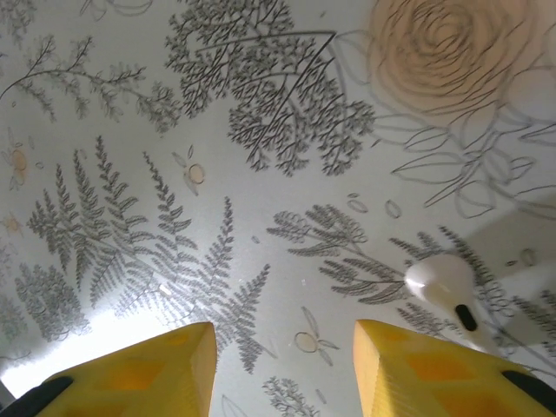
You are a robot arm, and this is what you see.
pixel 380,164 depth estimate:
9.6 cm.
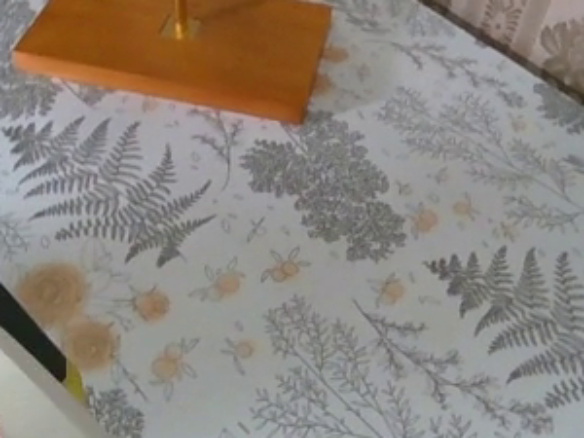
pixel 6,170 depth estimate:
48.1 cm.
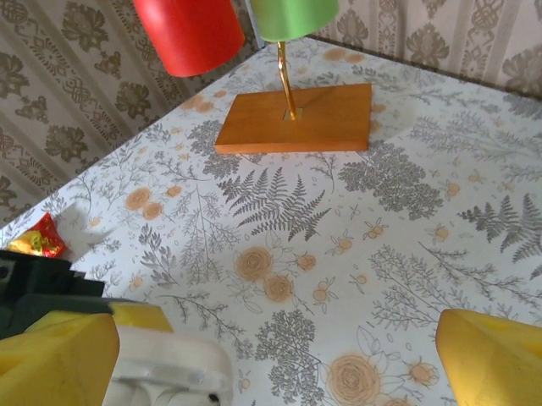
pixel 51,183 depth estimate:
59.6 cm.
